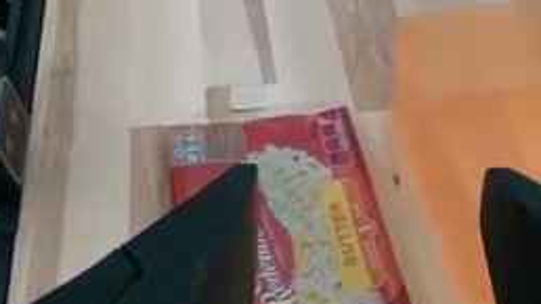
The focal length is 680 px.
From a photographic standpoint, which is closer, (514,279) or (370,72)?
(514,279)

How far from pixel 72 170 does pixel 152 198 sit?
47mm

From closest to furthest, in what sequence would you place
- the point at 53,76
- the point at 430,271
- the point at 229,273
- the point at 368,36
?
the point at 229,273 < the point at 430,271 < the point at 53,76 < the point at 368,36

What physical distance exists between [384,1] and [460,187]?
0.514 feet

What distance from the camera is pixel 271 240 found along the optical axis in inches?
13.27

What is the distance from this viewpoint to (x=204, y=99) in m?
0.405

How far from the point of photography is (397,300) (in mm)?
321

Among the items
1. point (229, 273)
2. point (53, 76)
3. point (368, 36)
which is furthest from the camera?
point (368, 36)

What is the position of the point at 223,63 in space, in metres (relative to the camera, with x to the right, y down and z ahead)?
(-0.029, -0.055, 0.421)

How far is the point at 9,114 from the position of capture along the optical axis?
343mm

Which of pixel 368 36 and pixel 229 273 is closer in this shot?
pixel 229 273

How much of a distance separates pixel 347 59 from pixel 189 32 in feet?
0.337

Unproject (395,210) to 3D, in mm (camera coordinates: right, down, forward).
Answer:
(68, 31, 366)

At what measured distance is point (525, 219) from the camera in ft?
0.283

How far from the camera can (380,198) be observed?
37.0 cm

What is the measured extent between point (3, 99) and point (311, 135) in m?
0.159

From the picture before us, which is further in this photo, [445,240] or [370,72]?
[370,72]

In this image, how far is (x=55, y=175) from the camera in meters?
0.369

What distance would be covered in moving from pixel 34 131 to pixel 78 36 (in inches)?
3.00

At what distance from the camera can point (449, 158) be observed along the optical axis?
15.12 inches

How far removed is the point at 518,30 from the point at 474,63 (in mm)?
32

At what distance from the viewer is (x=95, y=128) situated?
38.8 cm

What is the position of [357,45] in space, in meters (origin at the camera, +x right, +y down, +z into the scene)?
(0.058, -0.070, 0.437)
